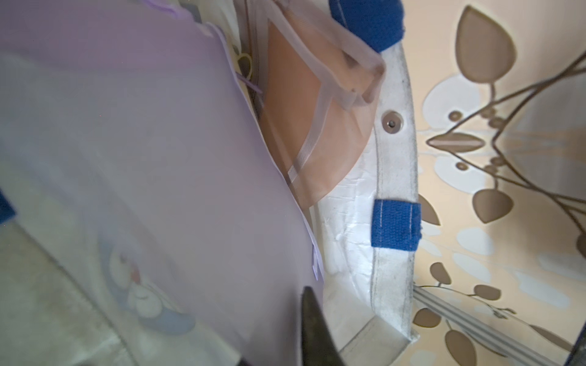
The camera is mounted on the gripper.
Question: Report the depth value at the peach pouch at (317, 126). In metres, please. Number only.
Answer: 0.152

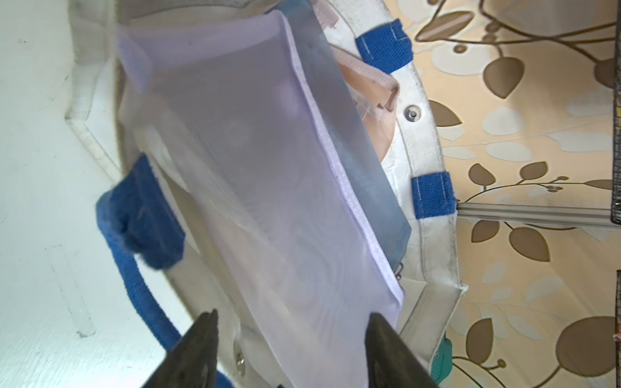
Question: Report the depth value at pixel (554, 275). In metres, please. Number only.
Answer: 0.674

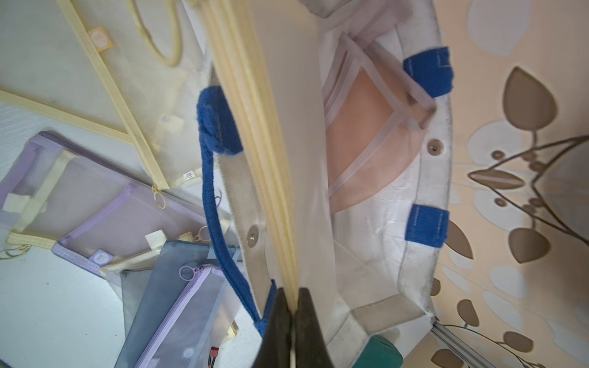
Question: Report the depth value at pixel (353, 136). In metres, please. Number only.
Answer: 0.242

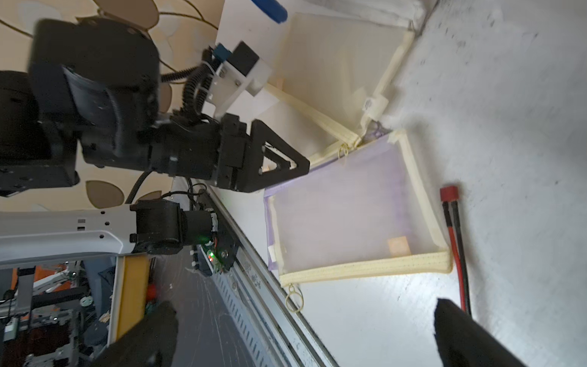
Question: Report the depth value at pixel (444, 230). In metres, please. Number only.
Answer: 0.217

